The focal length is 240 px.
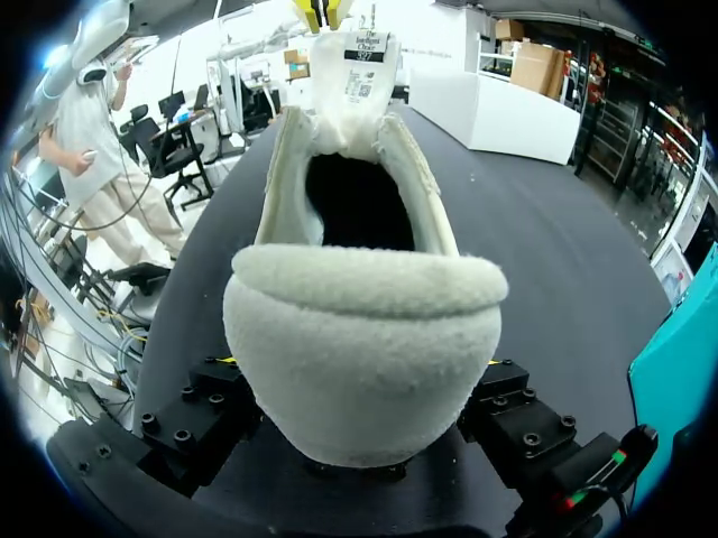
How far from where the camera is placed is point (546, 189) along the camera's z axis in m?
0.276

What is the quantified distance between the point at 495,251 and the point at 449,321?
17.6 centimetres

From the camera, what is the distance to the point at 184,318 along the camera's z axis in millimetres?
149

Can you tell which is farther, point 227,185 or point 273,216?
point 227,185

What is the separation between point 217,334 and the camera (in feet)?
0.465

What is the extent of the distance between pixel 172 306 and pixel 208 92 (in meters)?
2.148

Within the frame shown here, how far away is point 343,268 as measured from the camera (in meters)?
0.045

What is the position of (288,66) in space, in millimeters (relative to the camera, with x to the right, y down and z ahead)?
(-1131, -3159, 2704)

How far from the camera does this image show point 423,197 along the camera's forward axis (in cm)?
8.8

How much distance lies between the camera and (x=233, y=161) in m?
1.500

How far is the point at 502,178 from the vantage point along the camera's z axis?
283 millimetres

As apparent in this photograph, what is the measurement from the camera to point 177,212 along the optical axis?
162.9 cm

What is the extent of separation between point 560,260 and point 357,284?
0.806 feet

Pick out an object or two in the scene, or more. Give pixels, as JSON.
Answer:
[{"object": "tongue", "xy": [353, 62]}]

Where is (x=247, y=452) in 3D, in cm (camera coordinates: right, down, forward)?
(-6.3, 10.7, 9.1)

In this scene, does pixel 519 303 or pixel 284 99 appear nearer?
pixel 519 303

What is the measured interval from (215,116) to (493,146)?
2.266 meters

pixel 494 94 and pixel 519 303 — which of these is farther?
pixel 494 94
